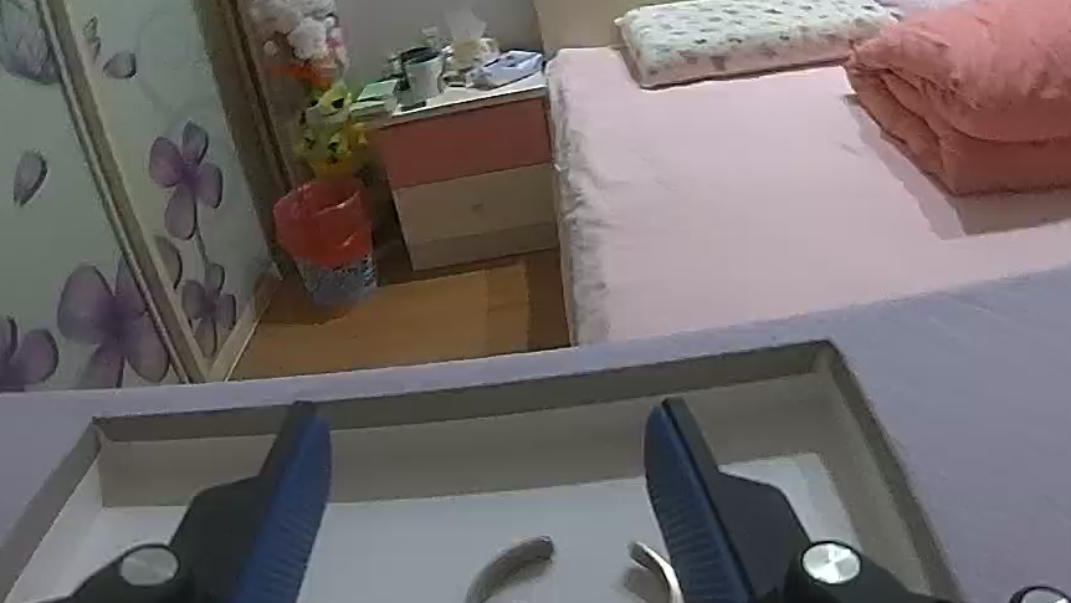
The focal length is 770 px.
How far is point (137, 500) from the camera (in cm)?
30.4
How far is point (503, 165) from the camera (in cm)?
193.7
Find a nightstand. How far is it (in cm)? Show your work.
Location: (466, 159)
Edge pixels: (453, 88), (482, 259)
Size in the image = √((482 - 453)² + (259 - 88)²) = 173 px
Actual size ≈ 46.2 cm
Depth = focal length × actual size / size in the image = 770 × 46.2 / 173 = 205.6 cm
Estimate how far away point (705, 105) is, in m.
1.508
